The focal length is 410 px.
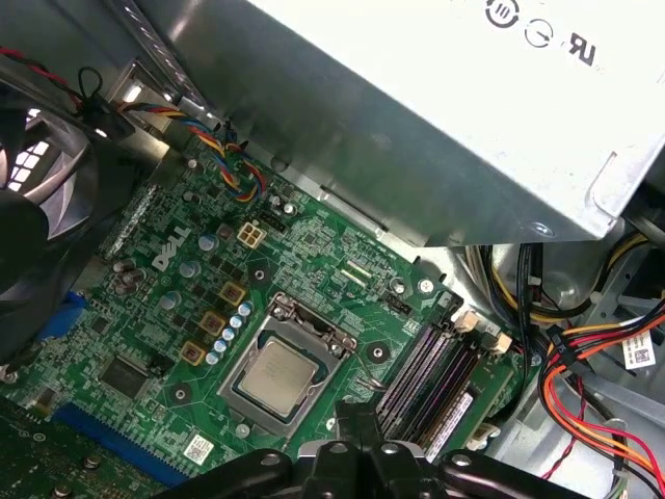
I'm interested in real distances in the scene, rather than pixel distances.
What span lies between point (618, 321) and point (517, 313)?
0.215 ft

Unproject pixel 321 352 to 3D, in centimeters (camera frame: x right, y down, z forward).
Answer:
(-0.6, 5.2, 21.6)

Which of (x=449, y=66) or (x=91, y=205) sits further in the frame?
(x=91, y=205)

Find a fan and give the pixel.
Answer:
(41, 208)

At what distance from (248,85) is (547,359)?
0.181 metres

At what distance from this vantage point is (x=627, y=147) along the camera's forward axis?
80 mm

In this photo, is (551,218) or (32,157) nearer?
(551,218)

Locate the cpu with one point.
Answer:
[277, 377]

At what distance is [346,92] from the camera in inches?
3.49

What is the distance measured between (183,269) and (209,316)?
0.093 ft

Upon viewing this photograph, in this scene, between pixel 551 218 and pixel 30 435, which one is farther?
pixel 30 435

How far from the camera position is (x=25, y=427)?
185mm

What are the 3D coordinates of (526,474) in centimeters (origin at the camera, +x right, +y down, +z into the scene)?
(4.6, 5.2, 9.7)

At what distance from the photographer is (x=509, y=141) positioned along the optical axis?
79 millimetres

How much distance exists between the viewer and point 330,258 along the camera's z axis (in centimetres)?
22.0

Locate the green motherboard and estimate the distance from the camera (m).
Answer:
[155, 313], 0.215 m

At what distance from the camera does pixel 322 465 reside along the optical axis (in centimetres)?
9.6

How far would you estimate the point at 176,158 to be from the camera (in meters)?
0.198

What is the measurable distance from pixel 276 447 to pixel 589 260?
20.6 centimetres

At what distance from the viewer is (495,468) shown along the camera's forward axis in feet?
0.329

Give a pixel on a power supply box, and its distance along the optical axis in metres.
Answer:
[437,115], 0.078 metres
